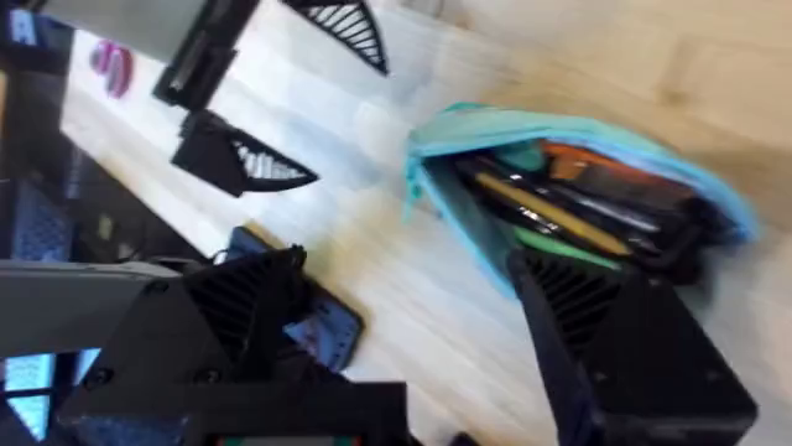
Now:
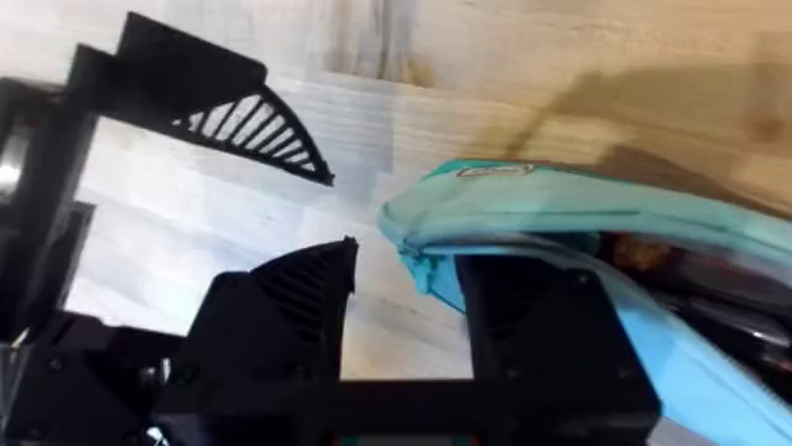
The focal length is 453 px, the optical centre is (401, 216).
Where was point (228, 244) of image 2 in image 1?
[297, 119]
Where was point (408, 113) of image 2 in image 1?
[450, 46]
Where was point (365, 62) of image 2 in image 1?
[428, 5]
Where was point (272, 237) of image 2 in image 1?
[333, 119]
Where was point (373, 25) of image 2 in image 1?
out of view
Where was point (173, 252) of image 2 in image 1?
[257, 119]
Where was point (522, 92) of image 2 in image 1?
[528, 45]
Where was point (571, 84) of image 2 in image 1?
[560, 46]
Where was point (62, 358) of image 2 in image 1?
[212, 131]
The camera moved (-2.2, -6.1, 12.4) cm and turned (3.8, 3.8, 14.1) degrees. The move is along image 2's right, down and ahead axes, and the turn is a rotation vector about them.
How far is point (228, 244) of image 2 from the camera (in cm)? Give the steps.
Same point in image 1: (297, 119)
Lens distortion: small
With the camera's turn undone = (297, 119) rotated by (-3.8, -3.8, -14.1) degrees = (249, 180)
Disparity in y = 180 - 244 = -64 px
Pixels from centre = 180 - 216 = -36 px
Depth = (focal length * move down - pixels from centre * move ahead) / disparity = (453 * (-6.1) - (-36) * 12.4) / (-64) = (-2763.3 - (-446.4)) / (-64) = -2316.9 / (-64) = 36.2 cm
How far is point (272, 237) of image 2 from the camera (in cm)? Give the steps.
Same point in image 1: (333, 119)
Lens distortion: small
With the camera's turn undone = (333, 119) rotated by (-3.8, -3.8, -14.1) degrees = (285, 172)
Disparity in y = 172 - 237 = -65 px
Pixels from centre = 172 - 216 = -44 px
Depth = (focal length * move down - pixels from centre * move ahead) / disparity = (453 * (-6.1) - (-44) * 12.4) / (-65) = (-2763.3 - (-545.6)) / (-65) = -2217.7 / (-65) = 34.1 cm
